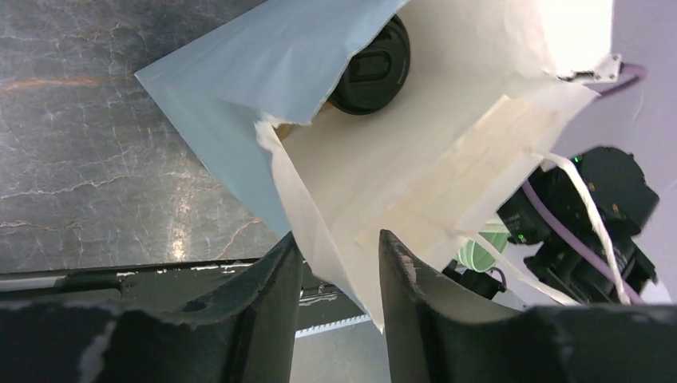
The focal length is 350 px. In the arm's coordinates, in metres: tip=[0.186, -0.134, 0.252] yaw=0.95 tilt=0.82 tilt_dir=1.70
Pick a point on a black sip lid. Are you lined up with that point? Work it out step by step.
Black sip lid: pixel (372, 79)
Where the gripper would land, going straight down: (183, 141)
Gap right in the image ~ 0.117 m
Gap up in the image ~ 0.057 m
Image right, in the arm's axes = (cos(yaw), sin(yaw)) = (cos(0.95), sin(0.95)) = (0.582, 0.813)
Image up, in the arm's axes = (-sin(yaw), cos(yaw)) = (-0.813, 0.582)
Move = gap right * image right + gap up * image up = 0.117 * (0.582, 0.813) + 0.057 * (-0.813, 0.582) = (0.022, 0.128) m
New position = tip + move = (0.186, -0.134) + (0.022, 0.128) = (0.208, -0.006) m
Distance to move = sqrt(0.022**2 + 0.128**2) = 0.130 m
Lined up (within 0.02 m)? 0.130 >= 0.02, so no
